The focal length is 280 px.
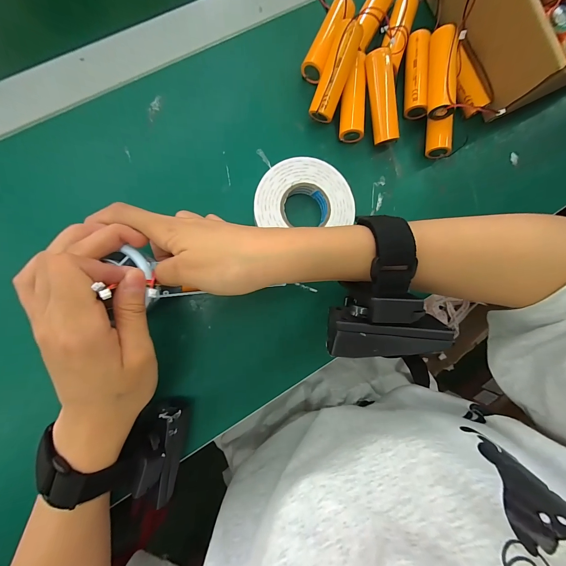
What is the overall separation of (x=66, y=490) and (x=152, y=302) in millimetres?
126

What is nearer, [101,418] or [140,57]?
[101,418]

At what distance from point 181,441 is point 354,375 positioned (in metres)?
0.228

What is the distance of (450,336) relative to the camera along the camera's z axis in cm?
16.3

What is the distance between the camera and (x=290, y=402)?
366mm

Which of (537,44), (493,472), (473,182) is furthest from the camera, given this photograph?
(473,182)

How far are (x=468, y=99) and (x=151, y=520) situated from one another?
1.056 meters

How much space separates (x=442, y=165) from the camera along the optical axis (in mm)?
273

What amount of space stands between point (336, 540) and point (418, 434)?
0.260 feet

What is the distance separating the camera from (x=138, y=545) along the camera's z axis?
0.683m

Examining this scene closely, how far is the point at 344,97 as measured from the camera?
0.246m

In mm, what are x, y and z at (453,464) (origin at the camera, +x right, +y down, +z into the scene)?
(94, 100, 152)

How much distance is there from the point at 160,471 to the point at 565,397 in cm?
27.0

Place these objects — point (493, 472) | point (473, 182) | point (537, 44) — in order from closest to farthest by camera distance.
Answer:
point (493, 472), point (537, 44), point (473, 182)

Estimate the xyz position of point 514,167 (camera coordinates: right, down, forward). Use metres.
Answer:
(0.242, -0.120, 0.288)

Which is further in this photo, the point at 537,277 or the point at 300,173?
the point at 300,173

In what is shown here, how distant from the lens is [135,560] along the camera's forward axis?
248mm

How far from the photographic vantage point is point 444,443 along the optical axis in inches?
6.59

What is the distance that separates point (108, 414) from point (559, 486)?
260 mm

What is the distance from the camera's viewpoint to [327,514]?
172 mm

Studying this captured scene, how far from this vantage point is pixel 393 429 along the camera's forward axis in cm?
19.0

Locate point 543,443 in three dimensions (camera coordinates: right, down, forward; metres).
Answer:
(0.160, 0.099, 0.169)

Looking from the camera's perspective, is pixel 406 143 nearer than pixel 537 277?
No
